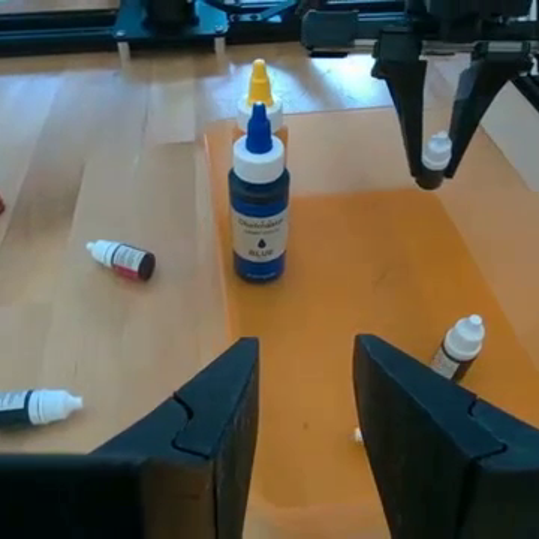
Question: Is the target, the cap at pixel 466,336, left or right of where the fingers are? Return JSON.
Answer: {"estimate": "right"}

Question: How far to the left or right of where the gripper is pointing is the blue bottle at pixel 259,178? Use mm. Return JSON. Positive means left.
Answer: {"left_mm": 9}

Question: Am I, at my fingertips, closer than 130 mm to the orange tray at pixel 409,256? Return JSON.
Answer: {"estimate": false}

Question: By how much should the gripper move forward to bring its tips level with the blue bottle at pixel 259,178? Use mm. Return JSON.
Answer: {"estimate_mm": 162}

